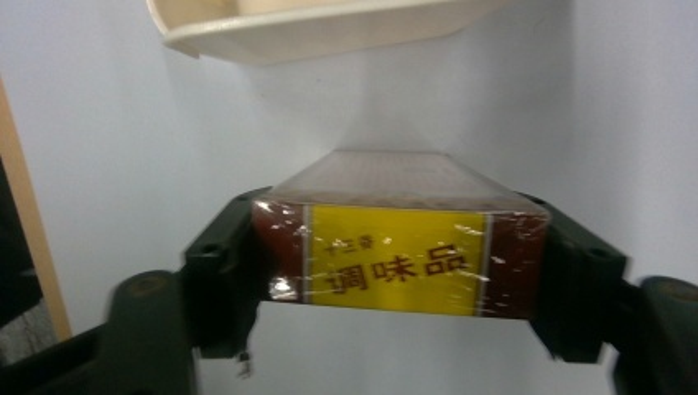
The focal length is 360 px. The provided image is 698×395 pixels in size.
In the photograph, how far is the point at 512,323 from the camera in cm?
20.6

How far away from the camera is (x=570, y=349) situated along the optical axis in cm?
7.0

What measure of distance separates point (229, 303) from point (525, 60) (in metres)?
0.179

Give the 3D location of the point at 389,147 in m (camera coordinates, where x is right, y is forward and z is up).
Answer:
(0.022, 0.189, 0.026)

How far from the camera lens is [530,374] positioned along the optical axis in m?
0.211

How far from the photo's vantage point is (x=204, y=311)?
2.69 inches

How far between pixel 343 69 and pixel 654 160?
6.56 inches

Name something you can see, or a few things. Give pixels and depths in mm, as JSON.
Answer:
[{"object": "wrapped box", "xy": [399, 254], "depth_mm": 71}]

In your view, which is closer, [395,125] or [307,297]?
[307,297]

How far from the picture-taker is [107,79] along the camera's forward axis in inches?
7.48

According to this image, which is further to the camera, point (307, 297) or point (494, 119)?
point (494, 119)

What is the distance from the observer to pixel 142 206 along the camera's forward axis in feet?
0.668

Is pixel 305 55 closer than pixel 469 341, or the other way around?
pixel 305 55

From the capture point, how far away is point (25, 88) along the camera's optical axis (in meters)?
0.193

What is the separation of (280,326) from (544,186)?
16.9cm

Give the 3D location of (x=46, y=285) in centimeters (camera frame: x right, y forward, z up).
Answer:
(-19.0, 22.4, -5.6)

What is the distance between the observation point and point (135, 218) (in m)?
0.205

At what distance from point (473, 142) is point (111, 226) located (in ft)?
0.687
